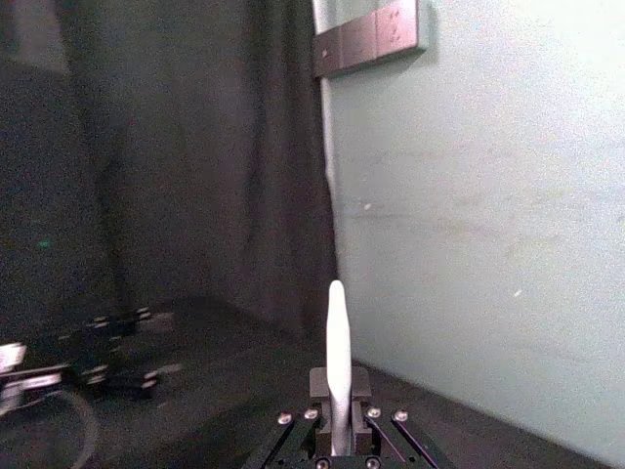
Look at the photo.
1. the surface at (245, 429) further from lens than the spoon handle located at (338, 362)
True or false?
true
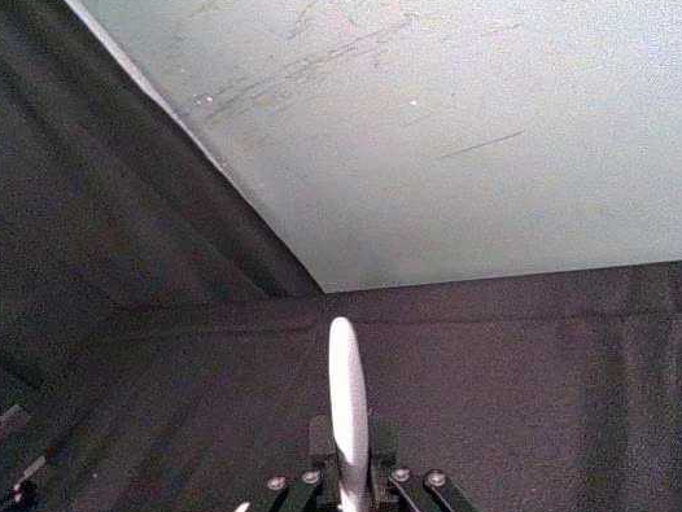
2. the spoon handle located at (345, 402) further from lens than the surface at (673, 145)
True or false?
false
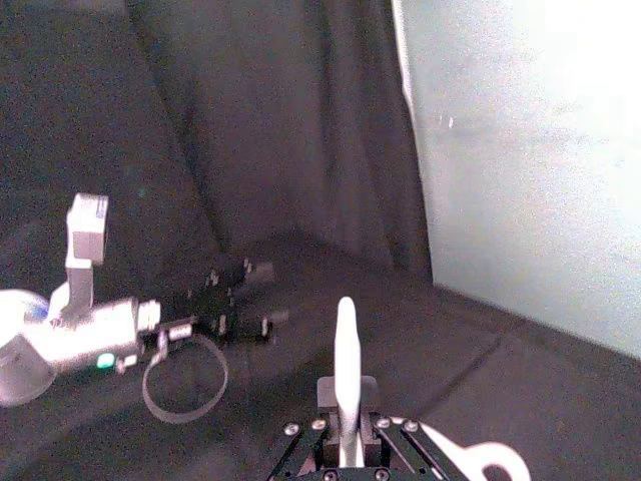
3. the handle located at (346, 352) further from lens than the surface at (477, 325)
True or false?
false
